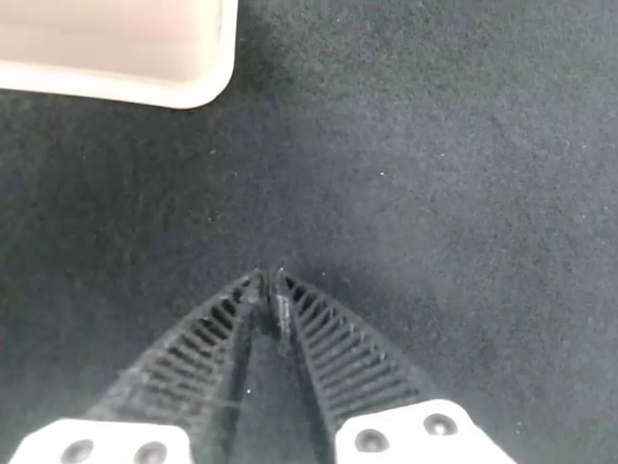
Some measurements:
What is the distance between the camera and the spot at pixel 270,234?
Roughly 14.3 cm from the viewpoint.
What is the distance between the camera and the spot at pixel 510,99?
Roughly 16.7 cm from the viewpoint.
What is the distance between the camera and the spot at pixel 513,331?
Roughly 15.5 cm from the viewpoint.
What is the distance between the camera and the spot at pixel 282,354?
Roughly 13.5 cm from the viewpoint.
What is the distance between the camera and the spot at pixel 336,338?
Roughly 10.4 cm from the viewpoint.
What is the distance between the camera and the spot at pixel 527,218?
Roughly 16.1 cm from the viewpoint.
